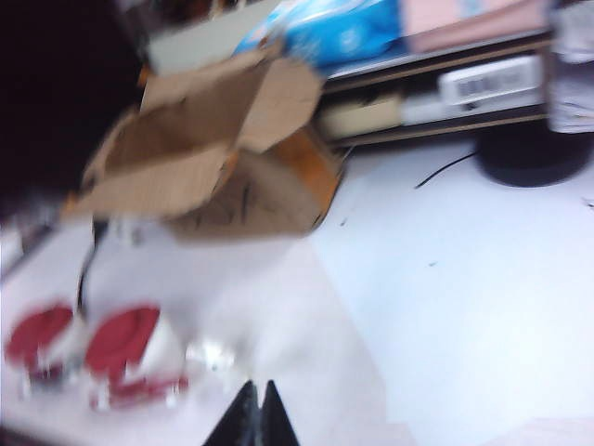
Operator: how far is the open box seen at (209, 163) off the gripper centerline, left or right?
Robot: left: 7.2 centimeters
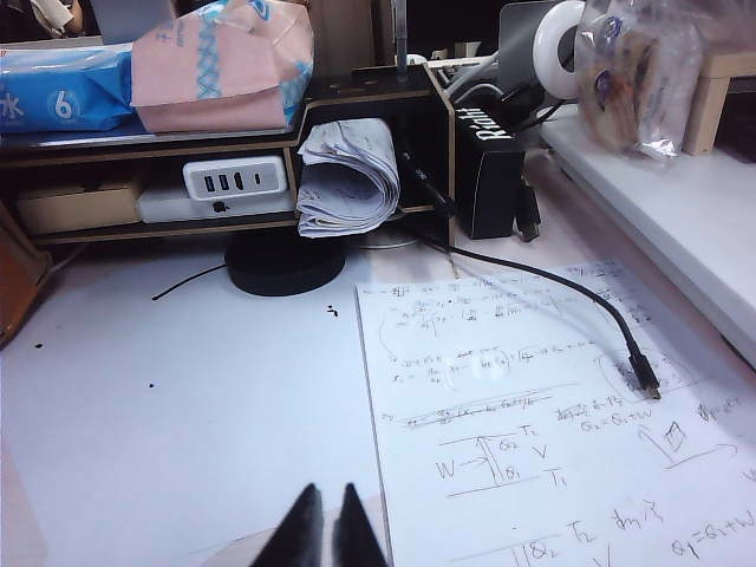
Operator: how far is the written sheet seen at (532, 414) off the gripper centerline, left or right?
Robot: right: 8.8 centimeters
